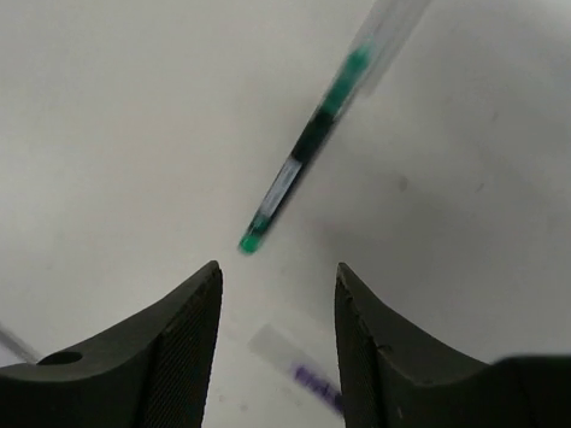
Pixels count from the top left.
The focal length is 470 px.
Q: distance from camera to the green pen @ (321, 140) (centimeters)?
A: 19.9 cm
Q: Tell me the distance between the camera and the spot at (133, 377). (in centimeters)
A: 6.9 cm
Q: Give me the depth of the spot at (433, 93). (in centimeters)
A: 17.9 cm
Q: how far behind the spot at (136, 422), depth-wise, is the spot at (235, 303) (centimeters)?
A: 19.4 cm
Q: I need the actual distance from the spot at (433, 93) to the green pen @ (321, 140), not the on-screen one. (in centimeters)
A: 4.9 cm
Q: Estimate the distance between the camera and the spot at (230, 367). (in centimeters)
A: 29.1 cm
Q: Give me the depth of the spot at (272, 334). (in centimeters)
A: 26.5 cm
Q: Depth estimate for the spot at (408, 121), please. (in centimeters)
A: 18.7 cm
